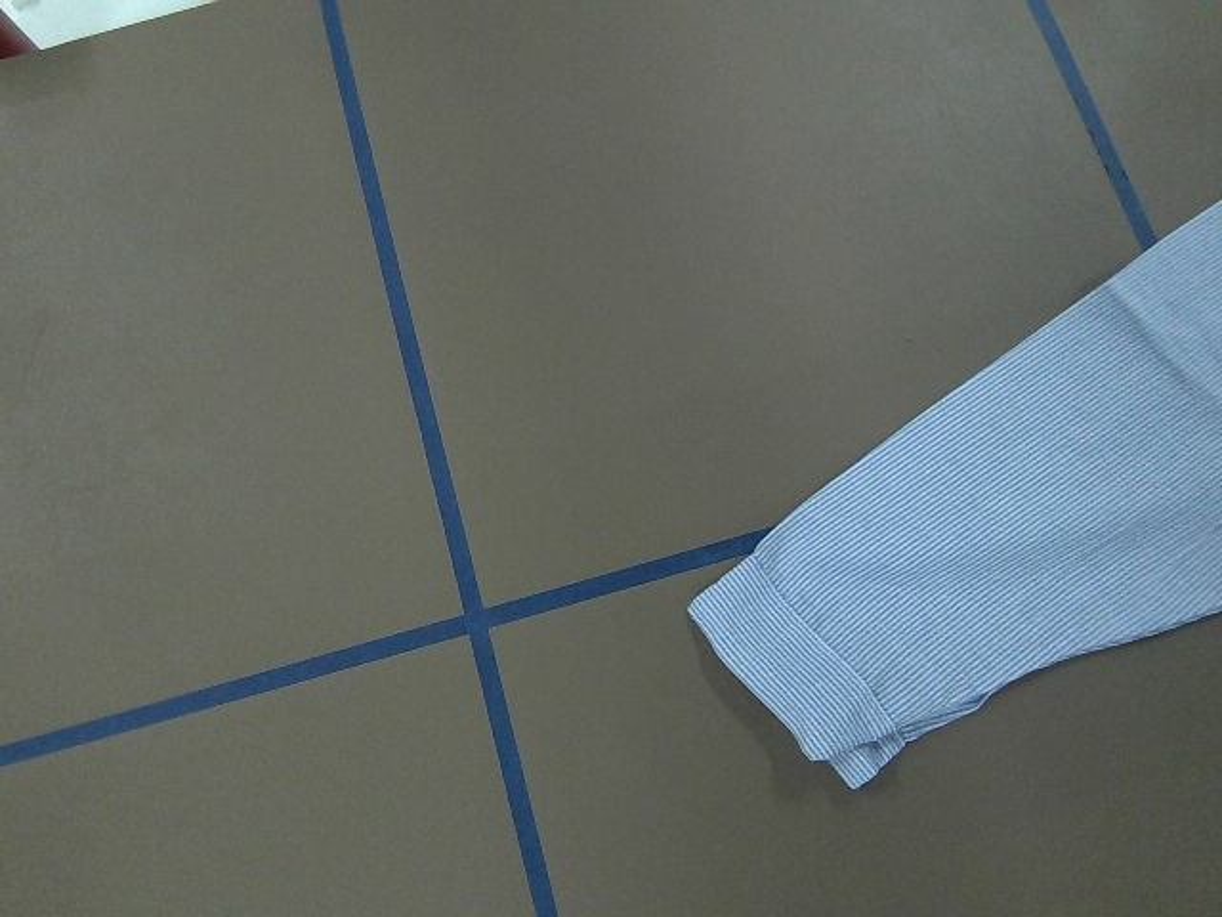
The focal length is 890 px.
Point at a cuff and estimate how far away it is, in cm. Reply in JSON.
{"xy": [760, 639], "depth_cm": 43.2}
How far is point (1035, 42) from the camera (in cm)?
50.9
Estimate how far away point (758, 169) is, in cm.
49.6
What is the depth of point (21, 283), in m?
0.492
